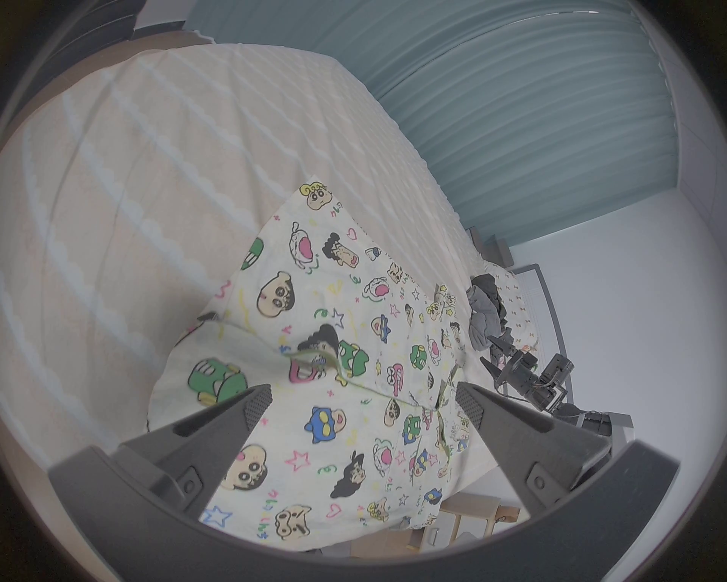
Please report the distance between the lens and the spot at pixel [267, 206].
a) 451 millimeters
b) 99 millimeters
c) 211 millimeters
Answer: c) 211 millimeters
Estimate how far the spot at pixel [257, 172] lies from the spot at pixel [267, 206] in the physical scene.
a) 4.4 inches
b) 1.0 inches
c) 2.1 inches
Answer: c) 2.1 inches
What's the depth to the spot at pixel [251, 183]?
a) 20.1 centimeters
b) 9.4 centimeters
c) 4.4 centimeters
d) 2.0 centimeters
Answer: a) 20.1 centimeters
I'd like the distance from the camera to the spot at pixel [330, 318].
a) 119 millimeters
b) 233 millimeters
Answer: b) 233 millimeters
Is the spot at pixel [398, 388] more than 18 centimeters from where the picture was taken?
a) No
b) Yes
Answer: b) Yes
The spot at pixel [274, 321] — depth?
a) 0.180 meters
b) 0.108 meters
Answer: a) 0.180 meters
